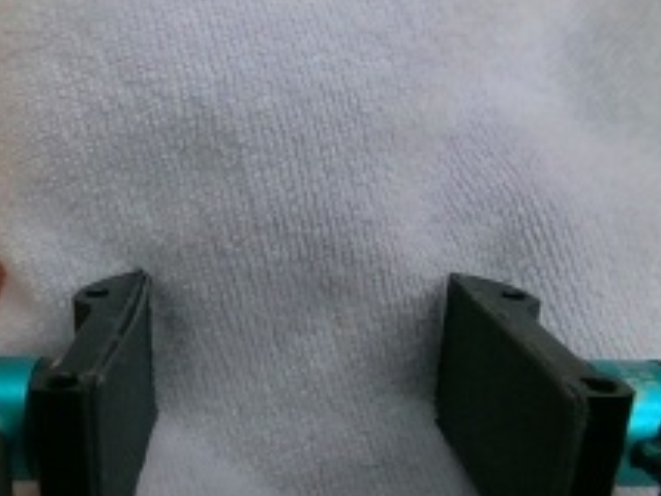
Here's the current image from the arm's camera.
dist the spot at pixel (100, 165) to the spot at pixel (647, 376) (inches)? About 3.4 in.
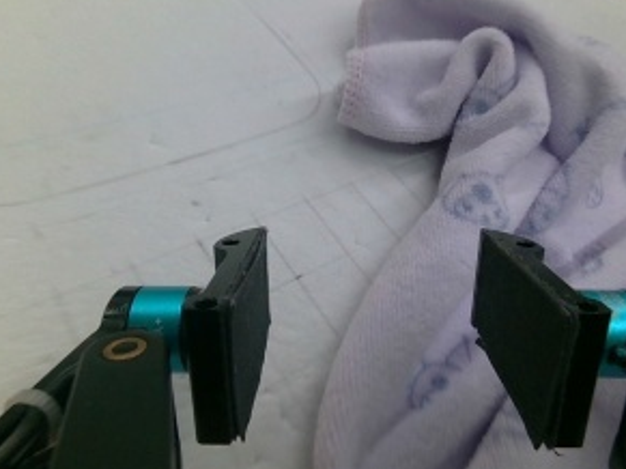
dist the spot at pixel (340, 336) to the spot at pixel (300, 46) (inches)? About 5.8 in.
